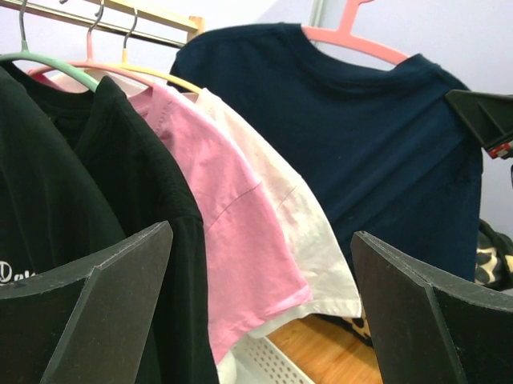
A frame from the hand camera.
Prompt: With the navy t-shirt at (374,139) as the goal, is the required motion of the black t-shirt at (141,206) to the left or to the right in the image? Format: JSON
Response: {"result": "right"}

Prompt: Toward the black t-shirt at (141,206), does the navy t-shirt at (374,139) need to move up or down in the image? Format: JSON
Response: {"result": "down"}

Prompt: To reach the black t-shirt at (141,206), which is stationary, would the navy t-shirt at (374,139) move closer to the camera or farther from the camera? Format: JSON
Response: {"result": "closer"}

